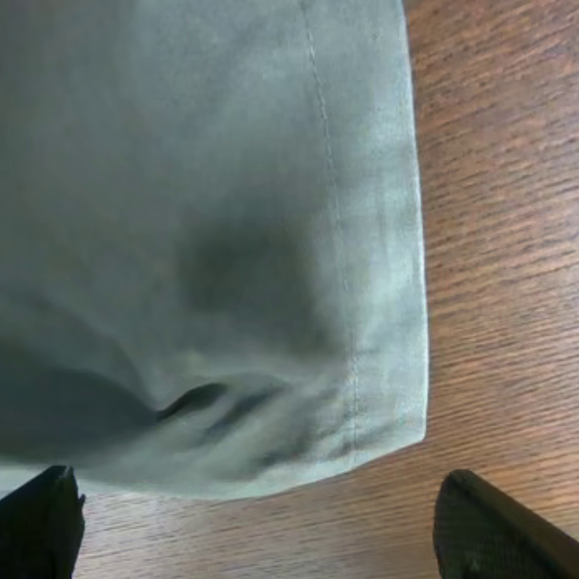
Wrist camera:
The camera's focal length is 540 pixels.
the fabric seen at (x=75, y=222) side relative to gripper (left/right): Left
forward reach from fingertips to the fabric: 6 centimeters
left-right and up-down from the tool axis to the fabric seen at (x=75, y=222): 5 centimeters left, then 3 centimeters up
